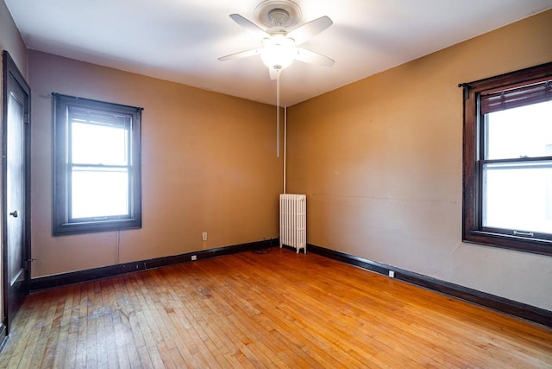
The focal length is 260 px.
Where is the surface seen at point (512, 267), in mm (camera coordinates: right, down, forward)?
(2240, 784, 2426)

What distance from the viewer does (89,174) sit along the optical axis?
10.7ft

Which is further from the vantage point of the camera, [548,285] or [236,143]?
[236,143]

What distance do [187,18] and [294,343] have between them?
2.94 metres

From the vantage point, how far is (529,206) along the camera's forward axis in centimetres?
241

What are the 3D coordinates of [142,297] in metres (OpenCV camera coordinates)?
(-1.44, 1.22, 2.78)

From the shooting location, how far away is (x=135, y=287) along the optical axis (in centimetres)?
305

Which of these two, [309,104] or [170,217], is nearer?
[170,217]

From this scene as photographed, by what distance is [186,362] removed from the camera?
5.90ft

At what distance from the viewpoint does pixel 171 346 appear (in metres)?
1.98

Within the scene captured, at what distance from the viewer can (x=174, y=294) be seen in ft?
9.41

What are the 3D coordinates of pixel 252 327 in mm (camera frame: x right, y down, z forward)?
(-206, 1241, 2223)

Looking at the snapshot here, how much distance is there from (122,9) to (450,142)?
349 cm

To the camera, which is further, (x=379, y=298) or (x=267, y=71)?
(x=267, y=71)

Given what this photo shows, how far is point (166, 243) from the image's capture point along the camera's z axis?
381cm

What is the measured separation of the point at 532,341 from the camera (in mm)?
2023

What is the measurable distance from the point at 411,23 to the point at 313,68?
4.08 feet

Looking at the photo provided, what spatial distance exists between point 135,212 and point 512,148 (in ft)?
14.6

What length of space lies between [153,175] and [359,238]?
3.14m

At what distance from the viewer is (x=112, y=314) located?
2416 millimetres

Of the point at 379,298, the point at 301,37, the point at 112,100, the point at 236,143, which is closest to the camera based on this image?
the point at 301,37

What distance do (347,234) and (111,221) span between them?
3337 millimetres

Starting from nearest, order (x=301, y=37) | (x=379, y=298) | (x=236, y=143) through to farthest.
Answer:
(x=301, y=37) < (x=379, y=298) < (x=236, y=143)
